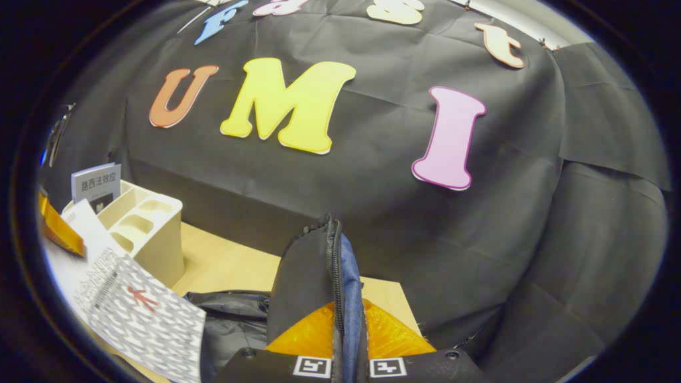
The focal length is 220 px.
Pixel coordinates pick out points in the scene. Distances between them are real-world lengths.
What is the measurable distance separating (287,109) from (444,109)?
0.412 metres

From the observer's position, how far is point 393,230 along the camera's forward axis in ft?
1.841

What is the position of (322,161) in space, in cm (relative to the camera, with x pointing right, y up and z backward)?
(-4.4, 9.0, -55.7)

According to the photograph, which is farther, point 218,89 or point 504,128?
point 218,89

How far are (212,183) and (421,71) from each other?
2.350ft

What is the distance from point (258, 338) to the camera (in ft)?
0.887

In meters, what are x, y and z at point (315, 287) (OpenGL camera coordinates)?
(-0.018, -0.076, -0.139)

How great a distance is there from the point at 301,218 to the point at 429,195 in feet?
1.130

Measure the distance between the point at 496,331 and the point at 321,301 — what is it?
0.756m

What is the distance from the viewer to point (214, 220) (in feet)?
2.023

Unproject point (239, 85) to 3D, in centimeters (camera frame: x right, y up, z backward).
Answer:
(-31.5, 39.8, -56.2)

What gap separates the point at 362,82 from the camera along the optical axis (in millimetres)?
526

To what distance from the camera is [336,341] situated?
0.254 feet

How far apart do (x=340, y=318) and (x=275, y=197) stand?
20.19 inches

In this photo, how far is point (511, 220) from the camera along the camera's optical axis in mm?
489

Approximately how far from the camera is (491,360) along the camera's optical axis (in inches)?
13.93

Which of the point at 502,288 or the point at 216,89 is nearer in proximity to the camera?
the point at 502,288

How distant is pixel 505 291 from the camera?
0.491 m

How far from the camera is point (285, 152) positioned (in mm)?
568

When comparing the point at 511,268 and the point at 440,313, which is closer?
the point at 511,268

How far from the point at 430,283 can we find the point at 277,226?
0.500m
